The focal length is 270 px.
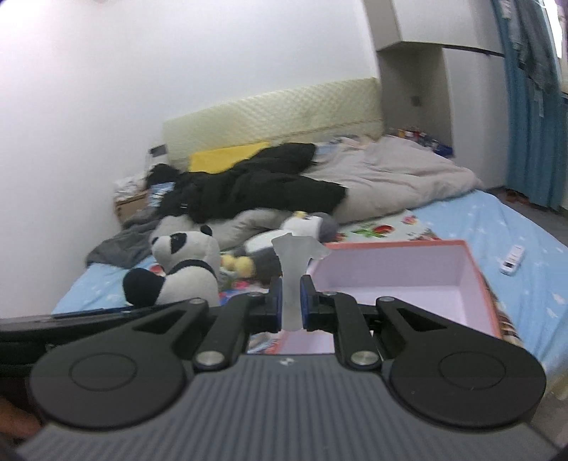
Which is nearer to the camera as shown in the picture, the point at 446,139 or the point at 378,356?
the point at 378,356

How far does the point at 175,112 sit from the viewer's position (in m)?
2.023

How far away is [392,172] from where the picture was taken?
1048mm

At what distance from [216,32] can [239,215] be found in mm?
1849

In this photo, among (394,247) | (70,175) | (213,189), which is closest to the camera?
(394,247)

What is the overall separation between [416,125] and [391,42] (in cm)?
82.1

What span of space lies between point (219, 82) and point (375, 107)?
1.322 m

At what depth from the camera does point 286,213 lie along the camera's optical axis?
85.1 cm

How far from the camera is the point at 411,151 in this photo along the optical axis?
3.951 feet

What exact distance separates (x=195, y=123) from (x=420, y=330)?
2.276 m

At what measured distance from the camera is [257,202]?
0.874 m

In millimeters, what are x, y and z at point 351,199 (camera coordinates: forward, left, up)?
(850, -210, 72)

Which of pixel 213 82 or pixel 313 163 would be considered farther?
pixel 213 82

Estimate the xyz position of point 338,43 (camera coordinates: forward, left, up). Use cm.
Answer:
(183.1, -42.7, 150.1)

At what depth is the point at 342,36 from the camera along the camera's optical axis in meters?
1.803

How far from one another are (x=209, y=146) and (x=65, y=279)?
1.529 m

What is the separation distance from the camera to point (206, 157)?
1.997 meters

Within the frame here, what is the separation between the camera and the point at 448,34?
4.271 feet

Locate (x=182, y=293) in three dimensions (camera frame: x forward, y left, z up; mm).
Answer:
(161, 70, -48)

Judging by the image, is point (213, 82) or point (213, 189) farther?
point (213, 82)

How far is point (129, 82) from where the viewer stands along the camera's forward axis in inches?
72.39

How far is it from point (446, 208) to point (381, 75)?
161.9 cm

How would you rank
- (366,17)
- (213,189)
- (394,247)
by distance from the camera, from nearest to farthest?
(394,247), (213,189), (366,17)
